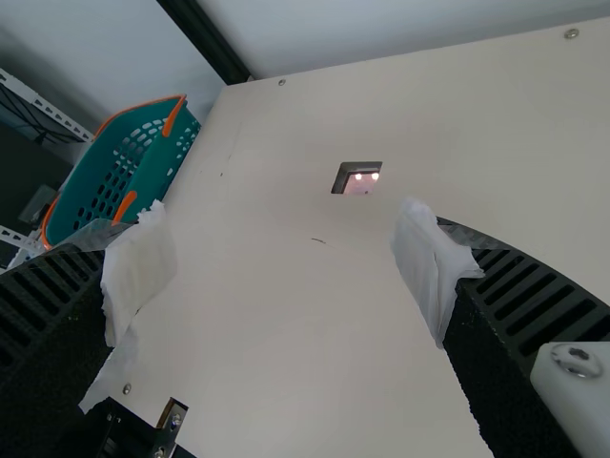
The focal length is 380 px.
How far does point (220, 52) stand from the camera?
73.4 cm

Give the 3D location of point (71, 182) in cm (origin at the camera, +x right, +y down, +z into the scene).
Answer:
(-49.4, -9.7, 78.4)

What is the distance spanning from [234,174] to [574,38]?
498 mm

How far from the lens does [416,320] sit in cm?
37.9

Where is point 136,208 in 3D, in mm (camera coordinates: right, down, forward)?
(-298, -35, 657)

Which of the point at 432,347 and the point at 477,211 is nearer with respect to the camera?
the point at 432,347

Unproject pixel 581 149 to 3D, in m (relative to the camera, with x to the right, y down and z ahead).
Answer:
(0.279, -0.080, 0.374)

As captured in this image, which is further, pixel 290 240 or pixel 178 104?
pixel 178 104

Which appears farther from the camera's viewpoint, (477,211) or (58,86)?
(58,86)

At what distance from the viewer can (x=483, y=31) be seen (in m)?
0.538

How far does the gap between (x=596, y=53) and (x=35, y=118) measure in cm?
133.5

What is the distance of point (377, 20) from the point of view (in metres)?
0.587

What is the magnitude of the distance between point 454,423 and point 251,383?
0.227 metres

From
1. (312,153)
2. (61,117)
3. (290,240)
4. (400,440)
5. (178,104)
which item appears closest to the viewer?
(400,440)

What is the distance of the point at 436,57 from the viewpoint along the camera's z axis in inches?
20.91

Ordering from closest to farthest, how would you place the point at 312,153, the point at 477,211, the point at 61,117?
the point at 477,211
the point at 312,153
the point at 61,117

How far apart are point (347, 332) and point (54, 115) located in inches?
42.51

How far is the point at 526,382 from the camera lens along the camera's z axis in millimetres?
62

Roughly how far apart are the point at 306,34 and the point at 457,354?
684 millimetres

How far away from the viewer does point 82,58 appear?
0.939 metres

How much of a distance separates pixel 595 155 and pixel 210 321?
1.599 ft

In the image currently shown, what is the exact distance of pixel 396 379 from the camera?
36.3 cm

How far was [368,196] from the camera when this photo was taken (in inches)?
18.87
